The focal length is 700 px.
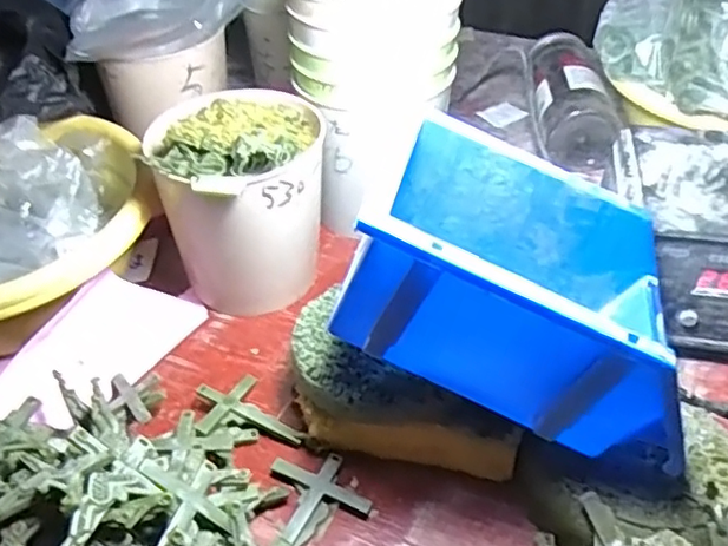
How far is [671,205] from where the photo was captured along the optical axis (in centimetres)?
42.5

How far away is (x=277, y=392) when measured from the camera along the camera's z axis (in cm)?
43.8

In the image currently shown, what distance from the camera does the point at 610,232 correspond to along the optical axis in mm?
394

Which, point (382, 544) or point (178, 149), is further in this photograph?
point (178, 149)

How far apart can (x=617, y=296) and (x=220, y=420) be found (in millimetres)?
237

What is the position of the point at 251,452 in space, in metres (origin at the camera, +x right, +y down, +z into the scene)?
(-0.065, 0.104, 0.403)

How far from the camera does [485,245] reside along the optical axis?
0.413 metres

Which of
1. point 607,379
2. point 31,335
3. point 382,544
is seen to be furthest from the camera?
point 31,335

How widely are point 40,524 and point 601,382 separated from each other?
24.9 cm

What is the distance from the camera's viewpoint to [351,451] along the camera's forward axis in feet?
1.309

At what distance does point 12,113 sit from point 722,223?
0.477 m

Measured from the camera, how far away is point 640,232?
390mm

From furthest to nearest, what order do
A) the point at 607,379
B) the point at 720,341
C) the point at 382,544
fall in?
the point at 720,341 > the point at 382,544 > the point at 607,379

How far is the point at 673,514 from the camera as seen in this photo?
340 mm

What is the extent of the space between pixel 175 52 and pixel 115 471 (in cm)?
33.8

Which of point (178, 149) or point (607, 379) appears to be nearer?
point (607, 379)

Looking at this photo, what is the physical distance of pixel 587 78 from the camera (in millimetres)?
618

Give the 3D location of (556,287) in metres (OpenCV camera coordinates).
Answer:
(0.109, 0.008, 0.421)

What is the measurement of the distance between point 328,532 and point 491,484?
9.1cm

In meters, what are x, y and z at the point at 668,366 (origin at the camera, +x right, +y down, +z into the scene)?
(0.122, 0.038, 0.301)

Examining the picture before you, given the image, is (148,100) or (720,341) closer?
(720,341)

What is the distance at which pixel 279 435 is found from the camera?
0.405 meters

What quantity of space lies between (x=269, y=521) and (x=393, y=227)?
181 millimetres
